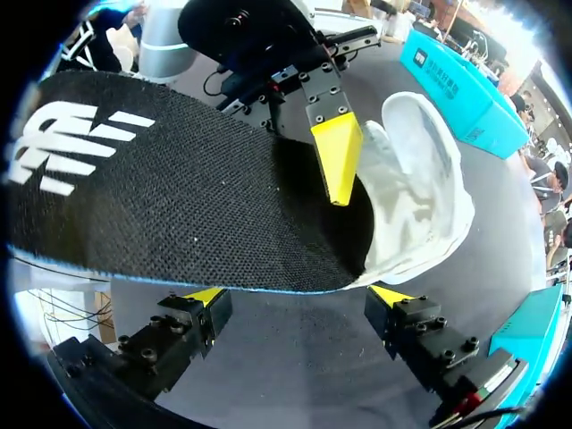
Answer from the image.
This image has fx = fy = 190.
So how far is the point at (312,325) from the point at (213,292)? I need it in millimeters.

About 121 millimeters

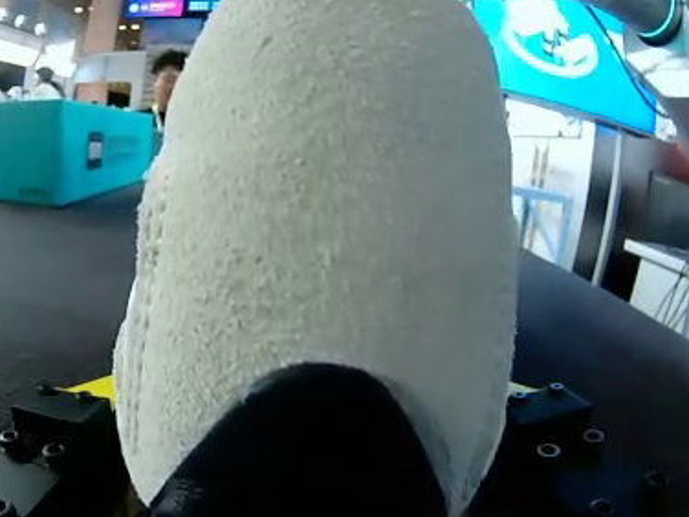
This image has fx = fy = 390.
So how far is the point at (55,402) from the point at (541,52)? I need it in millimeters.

About 1833 millimeters

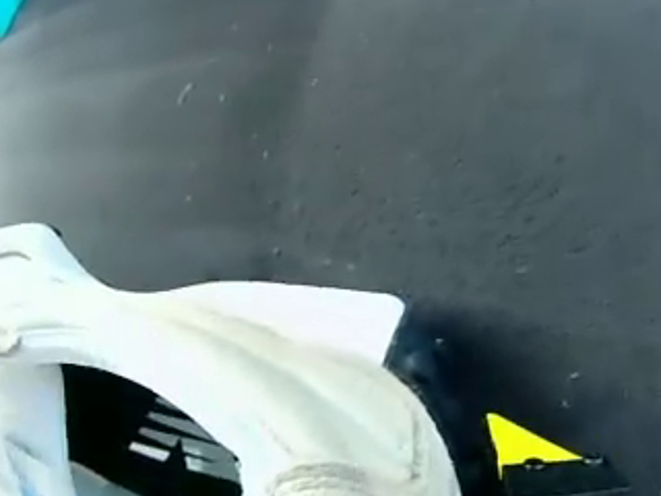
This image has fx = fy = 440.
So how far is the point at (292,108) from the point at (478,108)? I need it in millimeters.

About 76 millimeters

